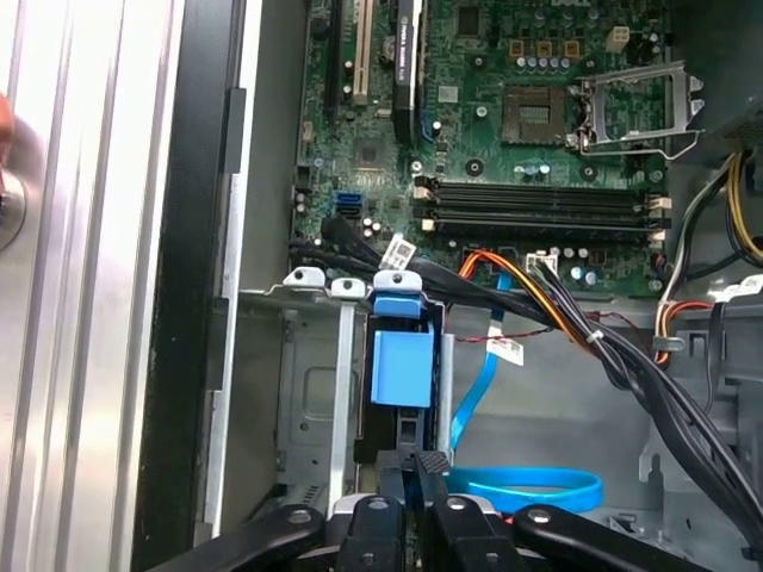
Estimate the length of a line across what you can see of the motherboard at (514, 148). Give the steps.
True size: about 23.6 cm
Endpoints: (299, 148), (662, 148)
Size in pixels = 662 - 299 = 363 px
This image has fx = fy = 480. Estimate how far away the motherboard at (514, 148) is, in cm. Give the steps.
Distance from the camera = focal length * true size / size in pixels = 480 * 23.6 / 363 = 31.2 cm
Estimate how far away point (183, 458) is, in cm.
15.5
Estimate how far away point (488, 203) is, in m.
0.302
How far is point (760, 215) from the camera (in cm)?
31.2
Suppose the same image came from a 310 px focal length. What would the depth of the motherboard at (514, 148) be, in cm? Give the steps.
Distance from the camera = focal length * true size / size in pixels = 310 * 23.6 / 363 = 20.2 cm
